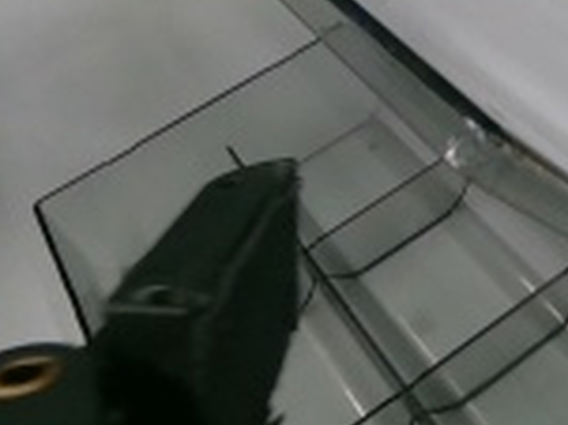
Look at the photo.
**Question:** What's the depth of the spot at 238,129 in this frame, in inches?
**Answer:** 11.4 in

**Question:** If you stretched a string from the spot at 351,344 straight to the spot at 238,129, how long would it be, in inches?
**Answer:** 3.3 in

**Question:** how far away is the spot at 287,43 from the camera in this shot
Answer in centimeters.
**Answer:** 36.5 cm

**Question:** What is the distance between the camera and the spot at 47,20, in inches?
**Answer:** 17.4 in

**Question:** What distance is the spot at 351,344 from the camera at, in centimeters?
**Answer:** 25.6 cm

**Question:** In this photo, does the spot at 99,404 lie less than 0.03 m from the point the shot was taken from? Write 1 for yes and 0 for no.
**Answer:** 0

